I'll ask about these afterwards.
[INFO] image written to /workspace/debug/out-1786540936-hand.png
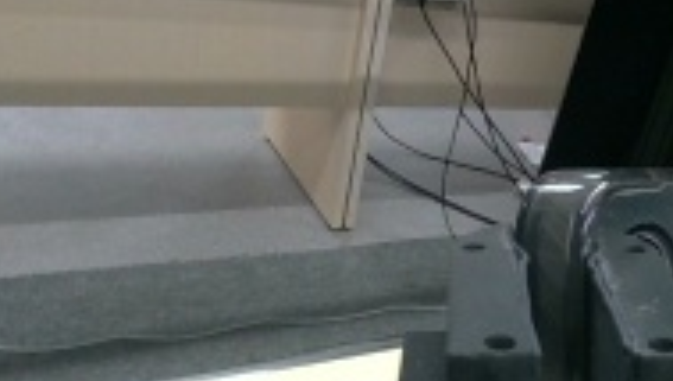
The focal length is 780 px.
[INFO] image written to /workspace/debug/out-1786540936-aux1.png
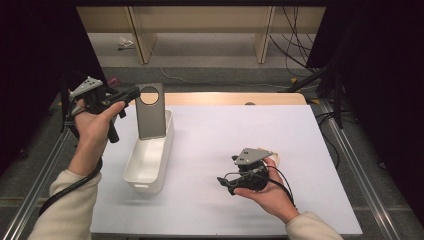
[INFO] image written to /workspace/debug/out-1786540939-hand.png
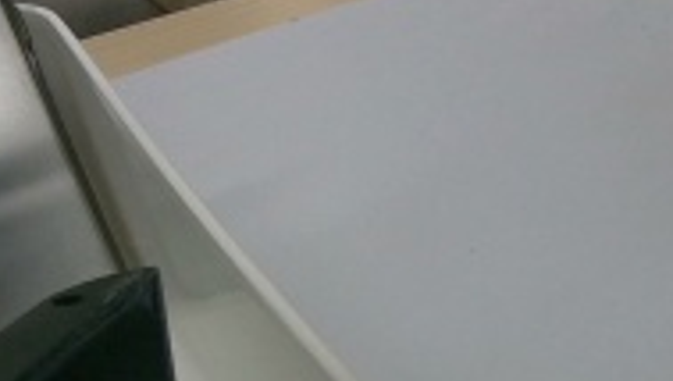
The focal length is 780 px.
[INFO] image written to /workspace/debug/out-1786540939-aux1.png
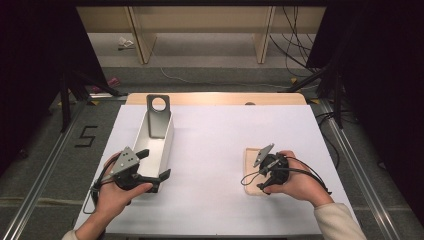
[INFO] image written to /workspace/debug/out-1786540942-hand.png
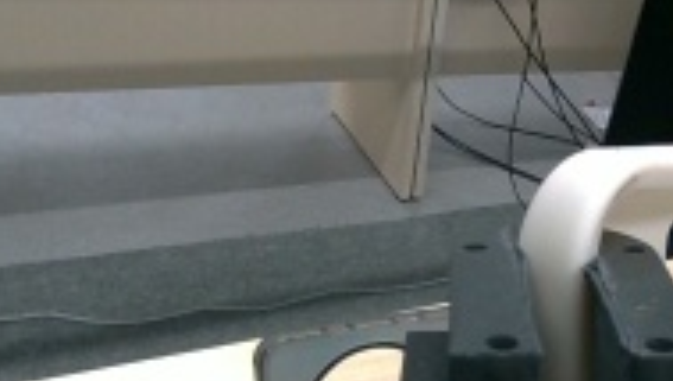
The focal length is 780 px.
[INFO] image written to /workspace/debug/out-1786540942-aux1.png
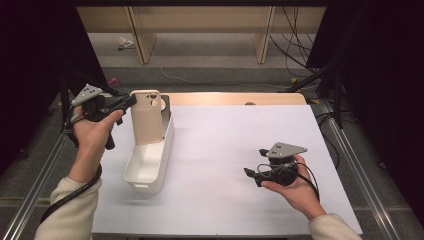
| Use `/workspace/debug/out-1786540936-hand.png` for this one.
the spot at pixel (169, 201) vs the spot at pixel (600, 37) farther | The spot at pixel (169, 201). |
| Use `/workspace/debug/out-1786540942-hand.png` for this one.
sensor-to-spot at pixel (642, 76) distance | 5.0 ft. |
